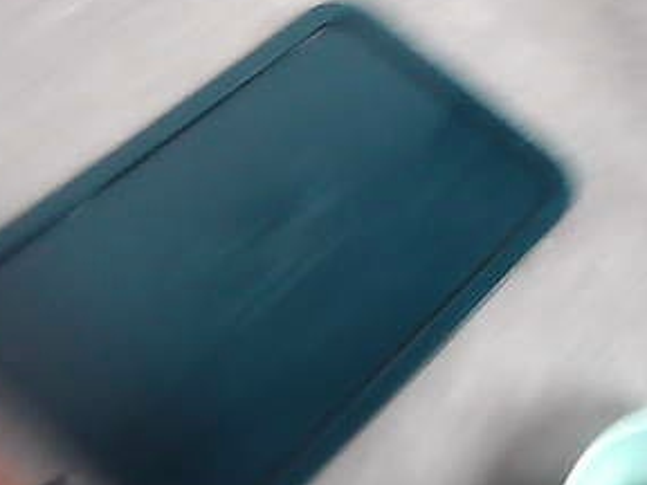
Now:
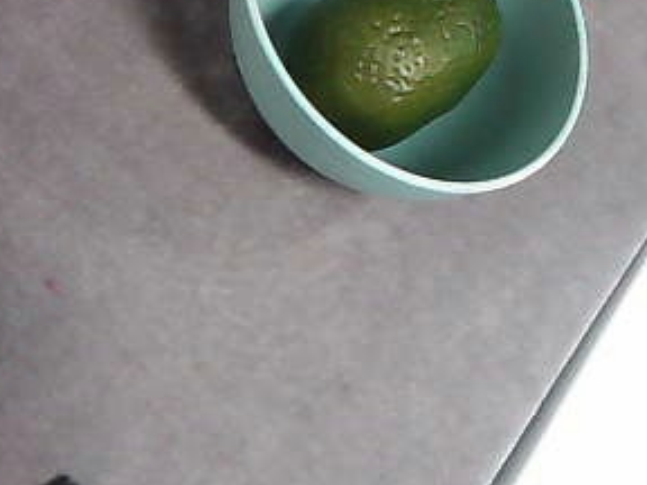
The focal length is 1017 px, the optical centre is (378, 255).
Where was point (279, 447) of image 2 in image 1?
out of view
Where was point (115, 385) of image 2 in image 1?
out of view
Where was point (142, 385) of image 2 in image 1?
out of view
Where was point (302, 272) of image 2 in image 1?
out of view
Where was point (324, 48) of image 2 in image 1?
out of view
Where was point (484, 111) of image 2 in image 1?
out of view
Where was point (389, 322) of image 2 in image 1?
out of view
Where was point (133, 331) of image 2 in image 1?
out of view
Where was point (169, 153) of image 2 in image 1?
out of view
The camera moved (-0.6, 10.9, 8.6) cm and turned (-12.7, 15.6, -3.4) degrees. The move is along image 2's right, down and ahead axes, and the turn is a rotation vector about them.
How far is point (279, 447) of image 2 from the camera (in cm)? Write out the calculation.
In image 1: out of view, so can't triangulate
Depth ~ 30.7 cm
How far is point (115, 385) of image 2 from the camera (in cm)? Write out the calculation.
In image 1: out of view, so can't triangulate
Depth ~ 28.9 cm
